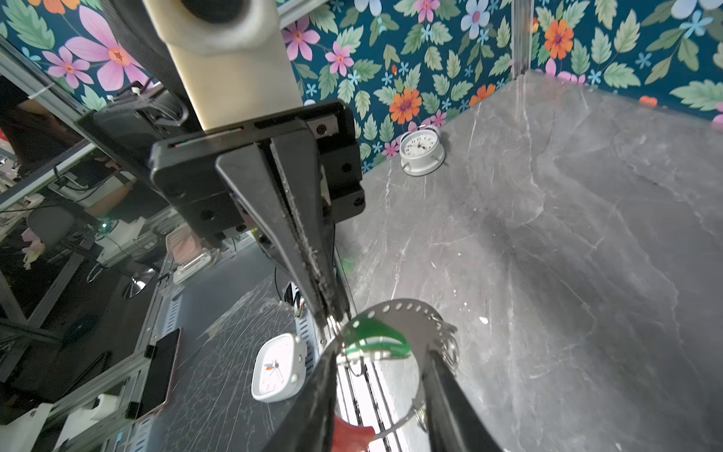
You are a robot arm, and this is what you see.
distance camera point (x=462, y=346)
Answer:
0.389 meters
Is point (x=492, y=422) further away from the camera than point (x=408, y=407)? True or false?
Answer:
True
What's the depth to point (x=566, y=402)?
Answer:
0.310 meters
